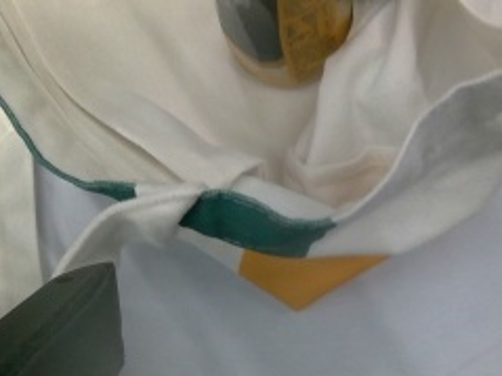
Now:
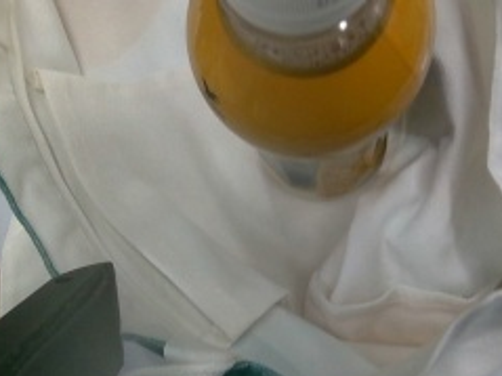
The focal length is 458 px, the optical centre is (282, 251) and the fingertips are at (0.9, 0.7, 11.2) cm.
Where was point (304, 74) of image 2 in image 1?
out of view
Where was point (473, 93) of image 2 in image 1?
out of view
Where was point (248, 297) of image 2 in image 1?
[222, 161]
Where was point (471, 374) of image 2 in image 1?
[449, 217]
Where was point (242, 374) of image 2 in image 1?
[214, 206]
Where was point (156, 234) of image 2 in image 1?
[127, 115]
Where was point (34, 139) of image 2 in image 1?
out of view
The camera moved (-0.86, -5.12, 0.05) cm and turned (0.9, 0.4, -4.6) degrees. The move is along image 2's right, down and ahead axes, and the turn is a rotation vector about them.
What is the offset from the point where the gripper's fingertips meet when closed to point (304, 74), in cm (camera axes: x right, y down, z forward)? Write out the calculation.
In image 1: out of view, so can't triangulate
Depth by eye ≈ 11.2 cm
Right of the camera = (x - centre x) × depth / focal length = (304 - 282) × 11.2 / 458 = 0.5 cm
Down from the camera = (y - centre y) × depth / focal length = (74 - 251) × 11.2 / 458 = -4.3 cm
Offset = (right, down, depth) - fingertips = (0.5, -4.3, 11.2) - (0.9, 0.7, 11.2) = (-0.4, -5.0, 0.0) cm
Between the fingers? no
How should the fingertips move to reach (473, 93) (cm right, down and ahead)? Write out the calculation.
In image 1: out of view, so can't triangulate
Depth by eye ≈ 15.3 cm
Right of the camera = (x - centre x) × depth / focal length = (473 - 282) × 15.3 / 458 = 6.4 cm
Down from the camera = (y - centre y) × depth / focal length = (93 - 251) × 15.3 / 458 = -5.3 cm
Offset = (right, down, depth) - fingertips = (6.4, -5.3, 15.3) - (0.9, 0.7, 11.2) = (5.5, -6.0, 4.1) cm
Between the fingers? no
